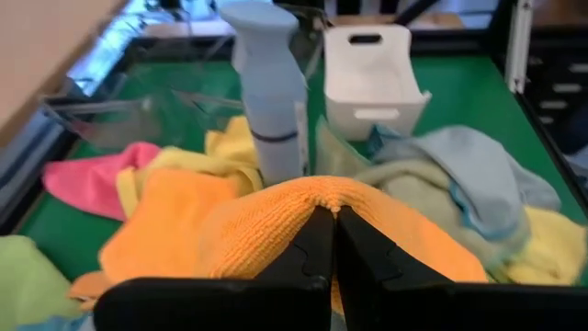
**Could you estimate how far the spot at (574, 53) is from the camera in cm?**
Approximately 53.9 centimeters.

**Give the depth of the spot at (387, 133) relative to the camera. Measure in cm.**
Around 40.1 centimeters.

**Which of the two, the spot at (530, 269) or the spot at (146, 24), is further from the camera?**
The spot at (146, 24).

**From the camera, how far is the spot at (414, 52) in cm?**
Close to 57.0 centimeters.

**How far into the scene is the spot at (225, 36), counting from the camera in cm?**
Looks like 63.5 centimeters.

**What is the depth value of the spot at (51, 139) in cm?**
Depth: 47.2 centimeters.

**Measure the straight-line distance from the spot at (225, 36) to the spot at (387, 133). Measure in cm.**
Approximately 43.2 centimeters.

